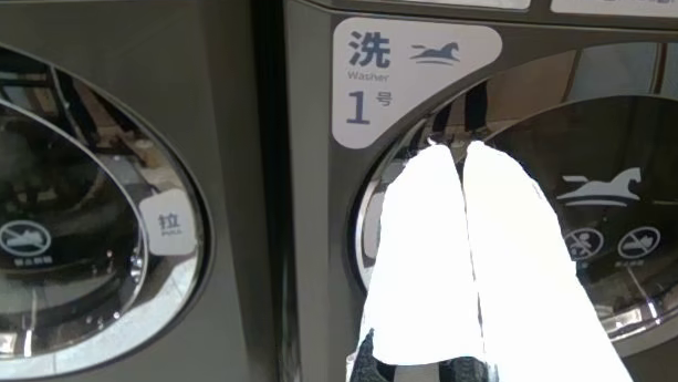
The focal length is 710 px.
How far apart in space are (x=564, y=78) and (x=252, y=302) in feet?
1.680

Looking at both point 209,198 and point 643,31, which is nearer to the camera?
point 643,31

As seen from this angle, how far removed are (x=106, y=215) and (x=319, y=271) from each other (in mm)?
252

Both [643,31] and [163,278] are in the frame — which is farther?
[163,278]

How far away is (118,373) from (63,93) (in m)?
0.478

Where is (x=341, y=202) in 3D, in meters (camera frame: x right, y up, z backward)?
(0.003, -0.012, -0.793)

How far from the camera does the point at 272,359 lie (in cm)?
109.3

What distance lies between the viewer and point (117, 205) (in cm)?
81.6

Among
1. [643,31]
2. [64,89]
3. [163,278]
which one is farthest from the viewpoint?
[163,278]

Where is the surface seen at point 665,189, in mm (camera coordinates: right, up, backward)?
(372, 2, -794)

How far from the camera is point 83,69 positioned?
0.676 m

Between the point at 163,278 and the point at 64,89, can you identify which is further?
the point at 163,278

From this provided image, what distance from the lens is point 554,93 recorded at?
2.237ft

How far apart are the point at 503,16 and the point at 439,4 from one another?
57 millimetres

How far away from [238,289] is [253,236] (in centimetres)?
9.0

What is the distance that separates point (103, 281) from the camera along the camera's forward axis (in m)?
0.907

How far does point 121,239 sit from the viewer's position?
85.5 cm

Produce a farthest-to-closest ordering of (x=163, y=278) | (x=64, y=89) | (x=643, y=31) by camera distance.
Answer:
(x=163, y=278) > (x=64, y=89) > (x=643, y=31)

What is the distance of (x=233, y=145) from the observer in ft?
2.535

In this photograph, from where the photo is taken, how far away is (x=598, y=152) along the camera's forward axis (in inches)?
29.42

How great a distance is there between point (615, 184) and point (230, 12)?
0.451 m

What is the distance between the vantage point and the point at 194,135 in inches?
29.48

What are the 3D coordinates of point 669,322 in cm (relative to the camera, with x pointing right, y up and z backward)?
(44.7, -17.8, -94.0)
